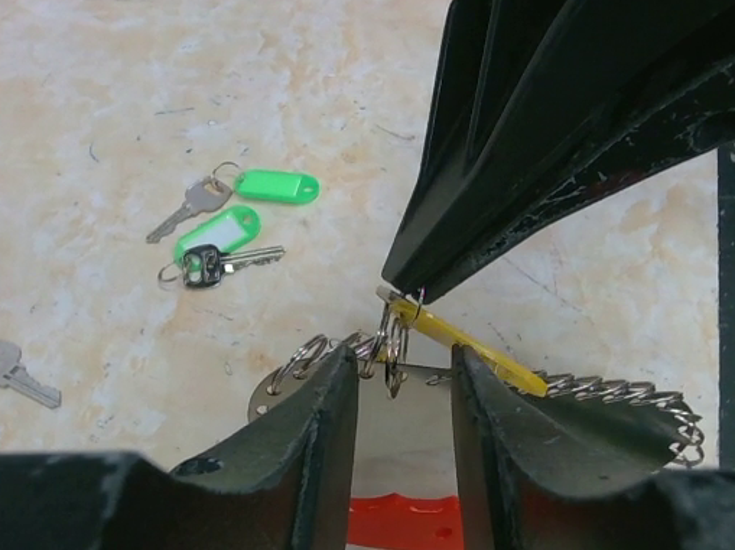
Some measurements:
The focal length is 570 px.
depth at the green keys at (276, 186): 32 cm.
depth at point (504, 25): 12 cm.
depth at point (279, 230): 31 cm.
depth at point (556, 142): 11 cm.
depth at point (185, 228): 31 cm.
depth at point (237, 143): 35 cm.
